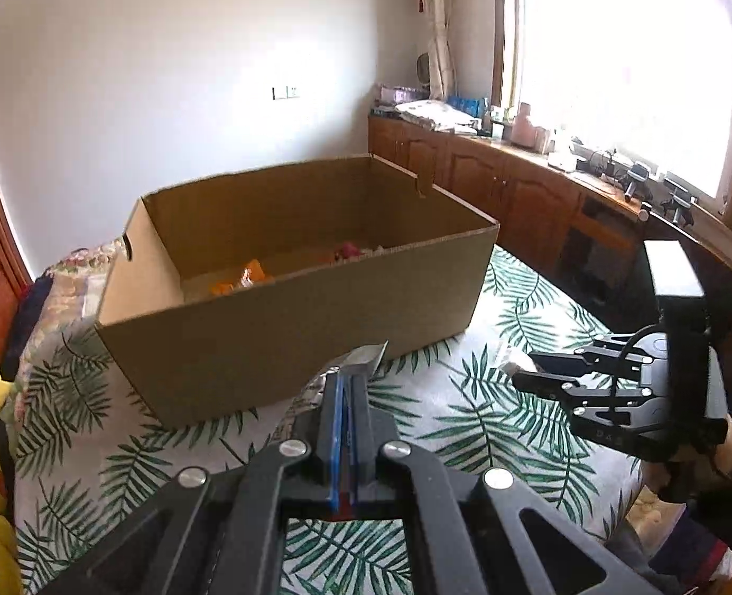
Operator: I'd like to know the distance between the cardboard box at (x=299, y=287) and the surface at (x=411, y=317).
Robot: 0.11 m
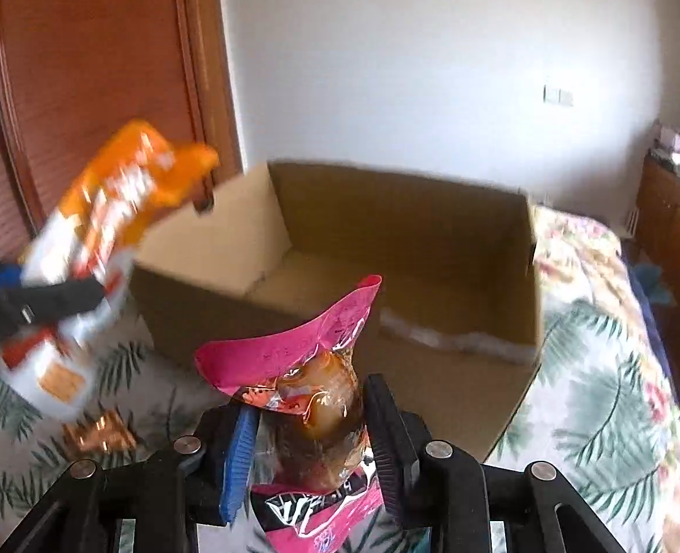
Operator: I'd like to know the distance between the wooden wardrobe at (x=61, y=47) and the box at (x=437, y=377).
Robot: 1.06 m
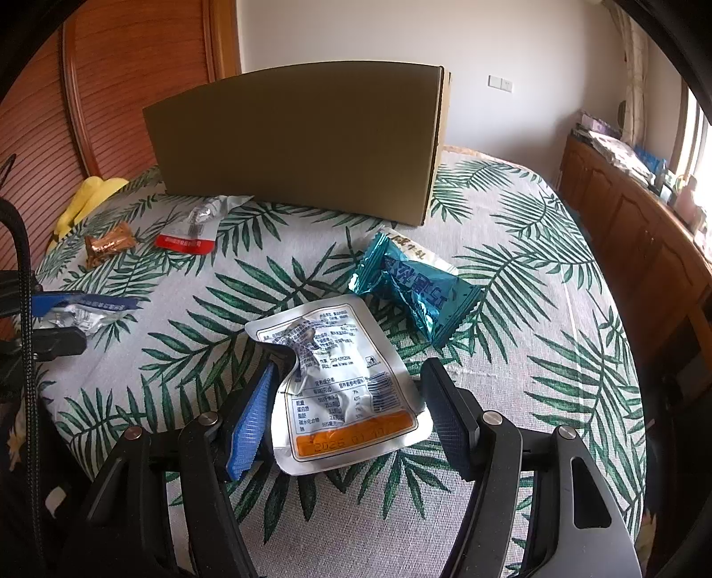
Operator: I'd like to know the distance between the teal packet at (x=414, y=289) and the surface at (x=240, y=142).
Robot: 0.18 m
